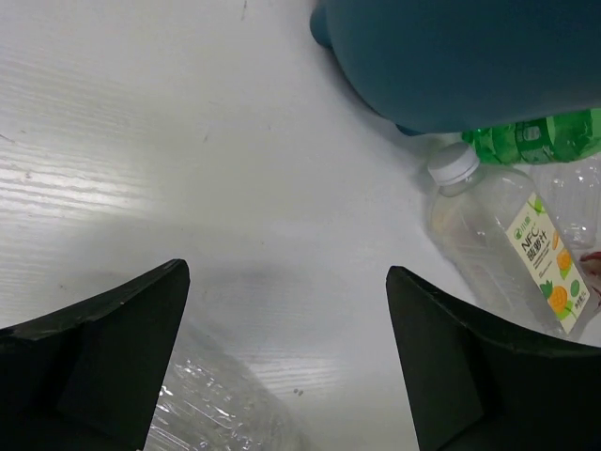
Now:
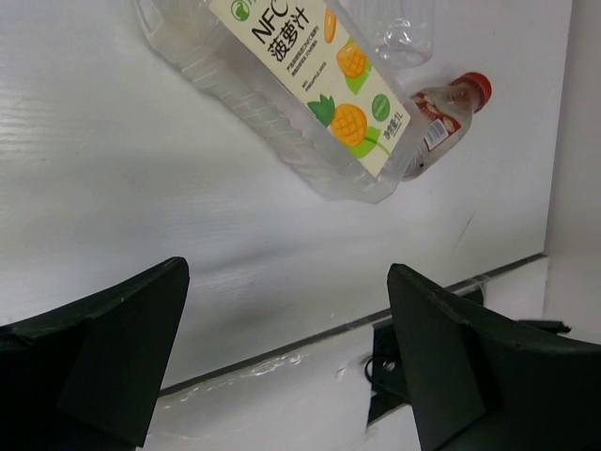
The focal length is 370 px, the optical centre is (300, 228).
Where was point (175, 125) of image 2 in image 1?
[429, 277]
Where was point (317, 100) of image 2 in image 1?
[545, 283]
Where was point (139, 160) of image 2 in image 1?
hidden
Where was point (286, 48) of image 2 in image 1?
[535, 253]
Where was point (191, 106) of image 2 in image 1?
[438, 266]
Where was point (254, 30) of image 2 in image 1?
[522, 244]
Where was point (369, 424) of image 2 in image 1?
out of view
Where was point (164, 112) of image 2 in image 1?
[425, 269]
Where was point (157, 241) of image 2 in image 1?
hidden
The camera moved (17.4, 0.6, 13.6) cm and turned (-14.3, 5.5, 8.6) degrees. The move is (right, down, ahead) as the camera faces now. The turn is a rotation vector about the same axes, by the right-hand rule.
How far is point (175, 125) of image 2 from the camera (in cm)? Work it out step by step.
Match in image 1: (429, 277)
Lens distortion: small
With the camera's turn undone = (429, 277) rotated by (14.3, -5.5, -8.6) degrees = (390, 168)
Disparity in x = 390 - 175 = 215 px
Pixels from centre = 390 - 300 = 90 px
Depth = (focal length · move right - pixels from centre · move ahead) / disparity = (370 · 17.4 - 90 · 13.6) / 215 = (6438 - 1224) / 215 = 5214 / 215 = 24.3 cm
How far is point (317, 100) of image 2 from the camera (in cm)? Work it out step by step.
Match in image 1: (545, 283)
Lens distortion: small
With the camera's turn undone = (545, 283) rotated by (14.3, -5.5, -8.6) degrees = (496, 157)
Disparity in x = 496 - 317 = 179 px
Pixels from centre = 496 - 300 = 196 px
Depth = (focal length · move right - pixels from centre · move ahead) / disparity = (370 · 17.4 - 196 · 13.6) / 179 = (6438 - 2665.6) / 179 = 3772.4 / 179 = 21.1 cm
